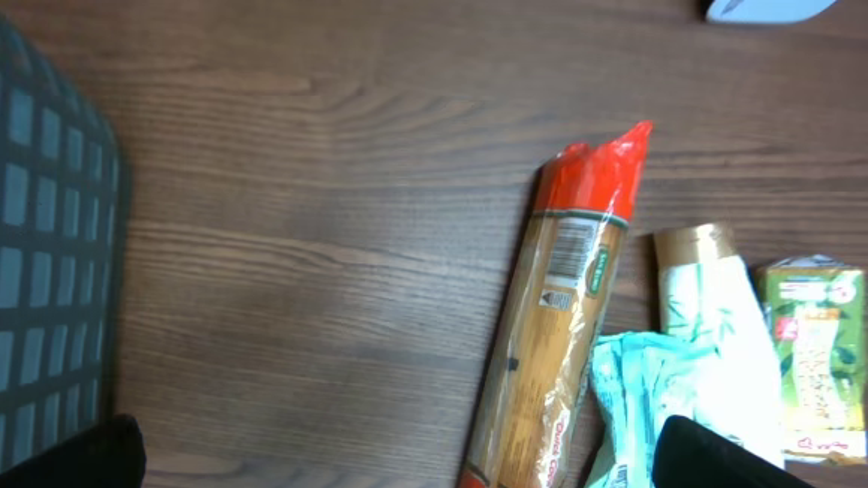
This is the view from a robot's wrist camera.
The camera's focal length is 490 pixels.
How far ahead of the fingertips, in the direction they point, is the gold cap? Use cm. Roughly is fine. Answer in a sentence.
Depth-wise, along the approach, the gold cap lies in front of the fingers by 23 cm.

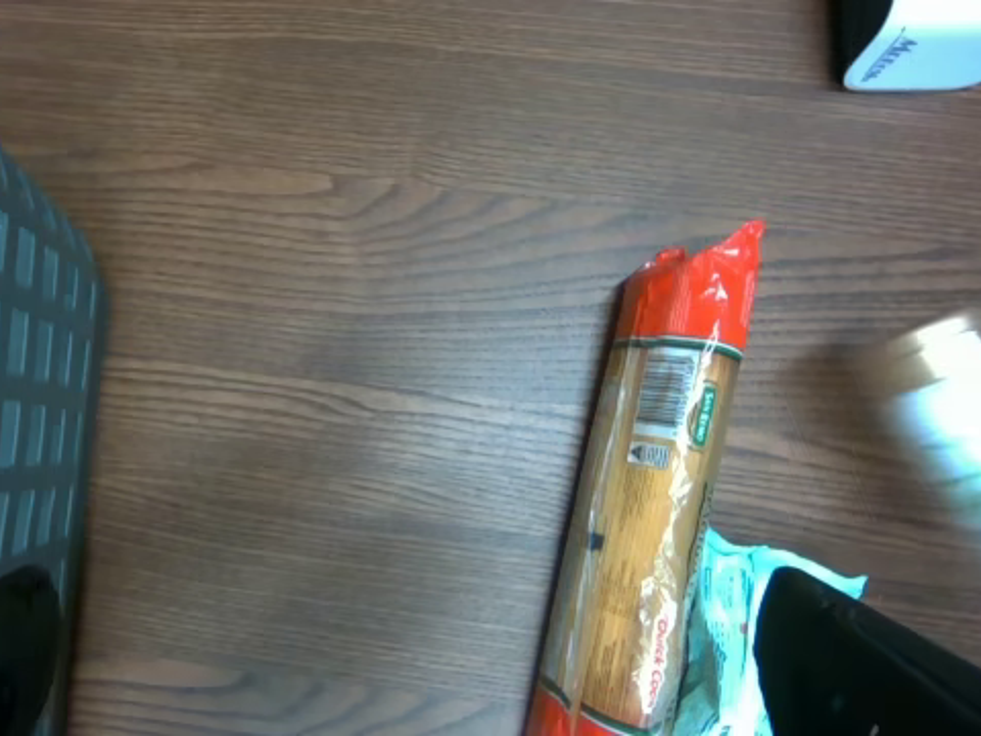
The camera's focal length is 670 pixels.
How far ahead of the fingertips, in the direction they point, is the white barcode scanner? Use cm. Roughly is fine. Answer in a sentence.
Depth-wise, along the approach, the white barcode scanner lies in front of the fingers by 32 cm.

